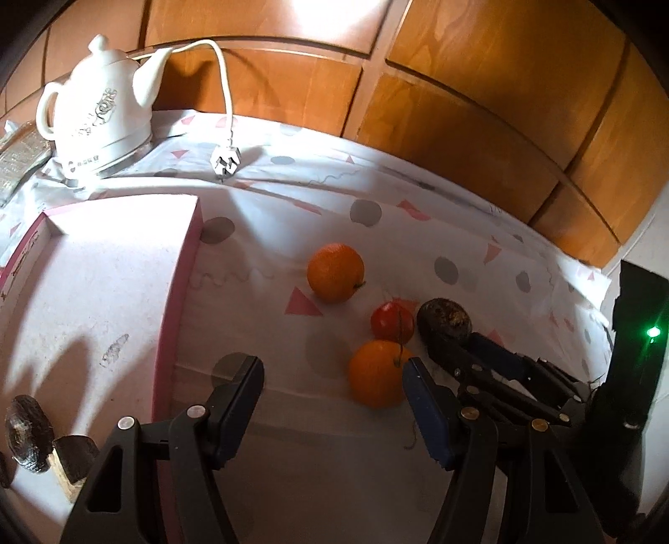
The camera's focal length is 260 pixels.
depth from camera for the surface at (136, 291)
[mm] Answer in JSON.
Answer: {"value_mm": 134}
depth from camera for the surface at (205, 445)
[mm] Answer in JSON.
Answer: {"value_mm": 61}
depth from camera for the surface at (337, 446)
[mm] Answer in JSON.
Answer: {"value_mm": 121}
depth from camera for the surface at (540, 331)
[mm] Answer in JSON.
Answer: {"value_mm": 244}
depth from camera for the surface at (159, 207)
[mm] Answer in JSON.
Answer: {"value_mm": 152}
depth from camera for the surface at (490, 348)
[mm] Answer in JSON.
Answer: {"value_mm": 165}
